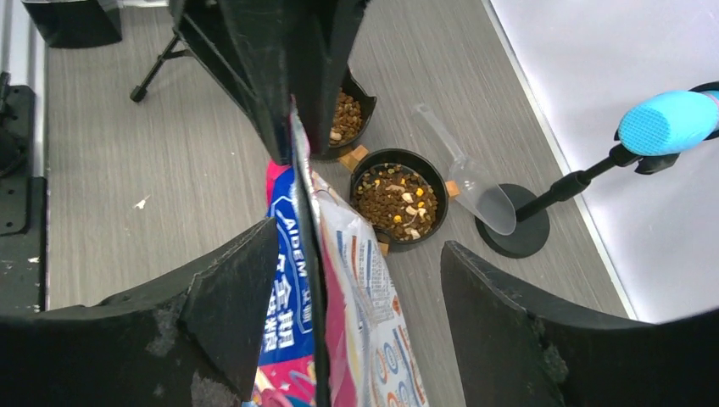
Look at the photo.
In which direction and by how much should the end effector translate sideways to align with the round-based stand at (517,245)?
A: 22 cm right B: 22 cm left
A
In which direction and by how much should the end effector translate sideways to align with the blue microphone at (672,120)?
A: 21 cm right B: 21 cm left
A
In which direction and by how much should the end effector translate sideways to align with the bowl at (400,157)?
A: 5 cm right B: 5 cm left
A
How far ahead of the fingertips, in the direction they point, is the blue microphone at (672,120)?
A: 12 cm B: 25 cm
A
